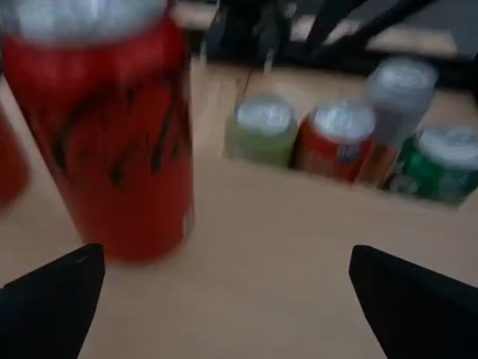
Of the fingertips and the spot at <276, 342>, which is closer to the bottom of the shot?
The spot at <276, 342>
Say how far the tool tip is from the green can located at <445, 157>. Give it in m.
0.250m
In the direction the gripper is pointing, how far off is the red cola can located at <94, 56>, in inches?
0.9in
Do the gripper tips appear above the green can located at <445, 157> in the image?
No
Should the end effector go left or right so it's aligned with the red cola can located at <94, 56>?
Left
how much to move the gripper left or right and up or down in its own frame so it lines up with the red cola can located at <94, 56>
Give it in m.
Left by 0.042m; up by 0.060m
